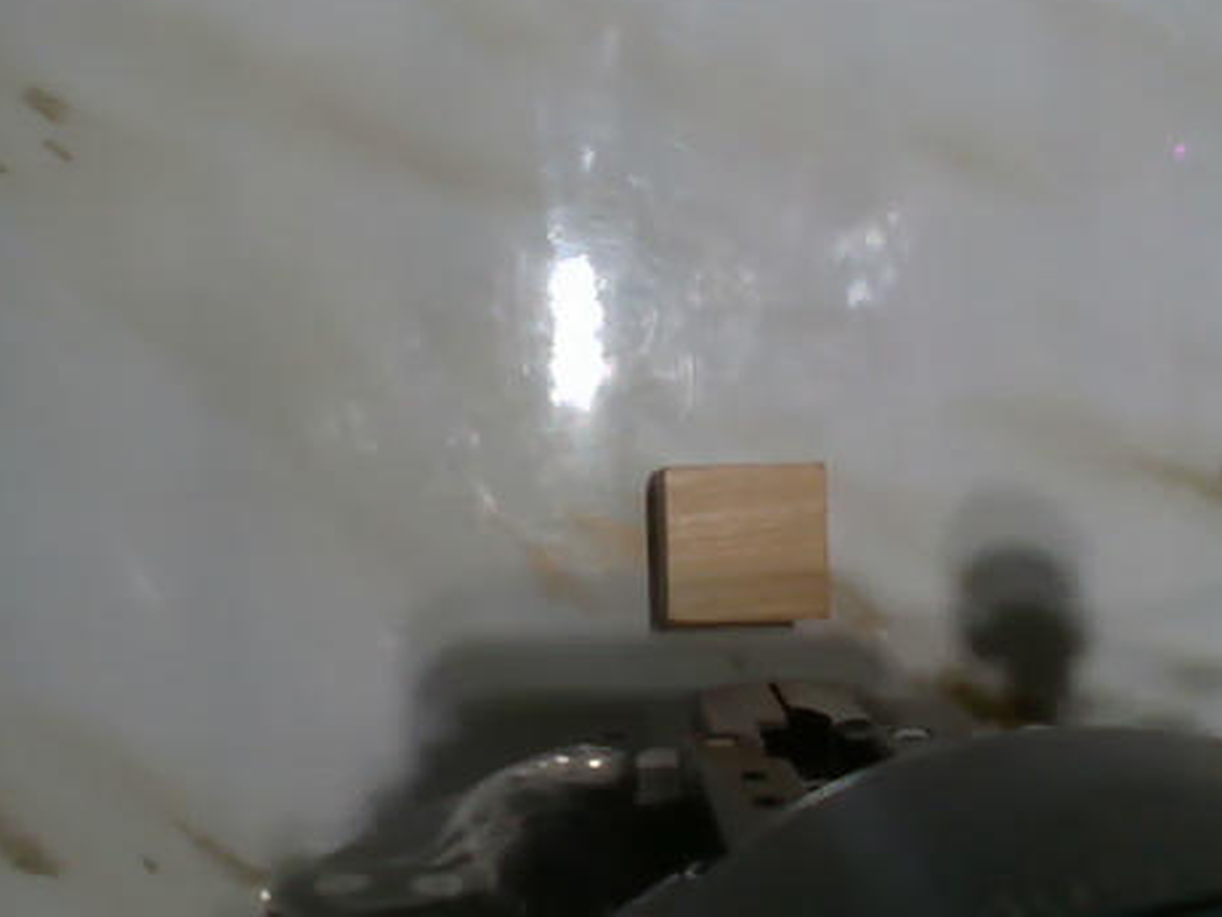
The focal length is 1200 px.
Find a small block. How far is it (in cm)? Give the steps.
Location: (739, 554)
Endpoints: (735, 465), (741, 622)
Apparent size = √((741 - 735)² + (622 - 465)²) = 157 px
True size ≈ 2.9 cm
Depth = focal length · true size / apparent size = 1200 · 2.9 / 157 = 22.2 cm
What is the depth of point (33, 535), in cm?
24.9
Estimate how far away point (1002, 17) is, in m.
0.26
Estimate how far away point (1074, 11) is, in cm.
25.7
